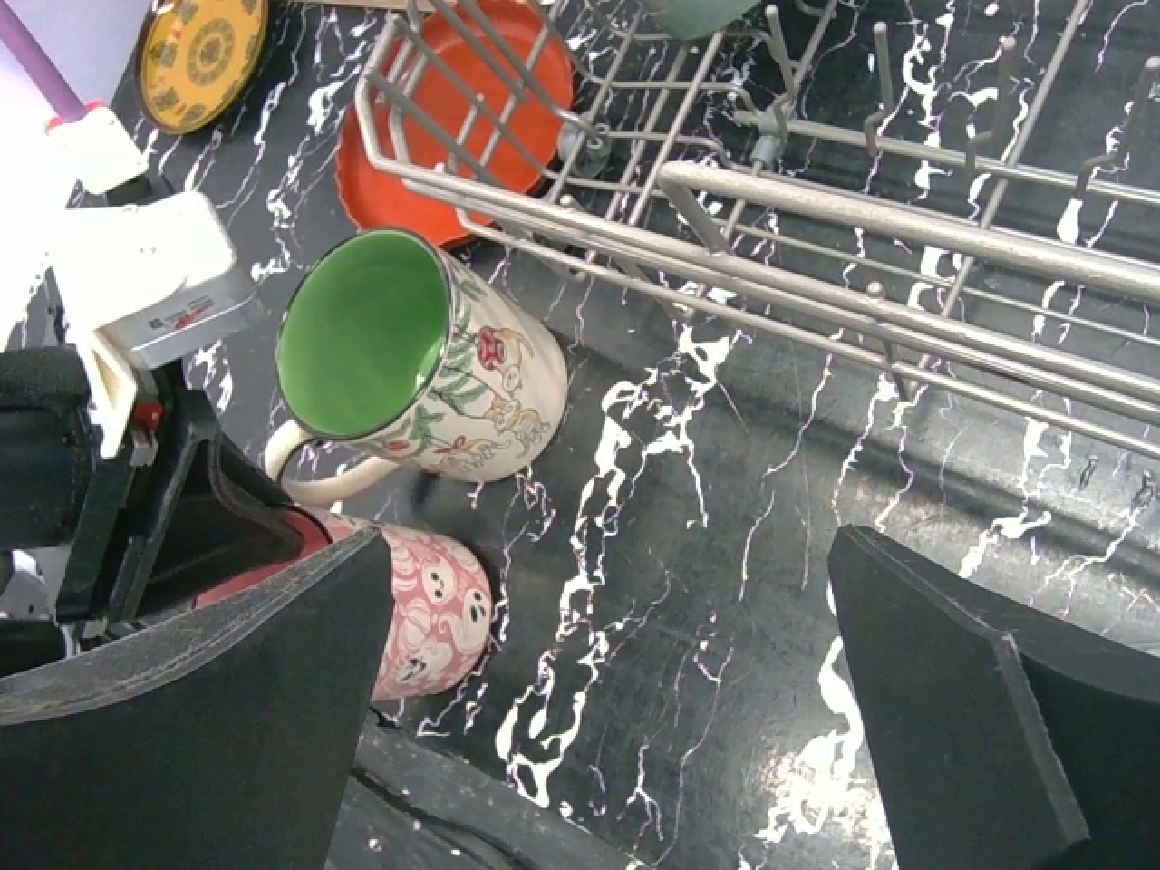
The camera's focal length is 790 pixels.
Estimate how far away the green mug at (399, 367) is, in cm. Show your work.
Actual size: about 14.1 cm
Endpoints: (278, 367), (564, 367)
Size in pixels = 564 - 278 = 286 px
Depth = focal length * actual size / size in pixels = 790 * 14.1 / 286 = 38.9 cm
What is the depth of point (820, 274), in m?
0.388
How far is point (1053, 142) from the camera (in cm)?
35.9
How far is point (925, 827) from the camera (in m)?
0.105
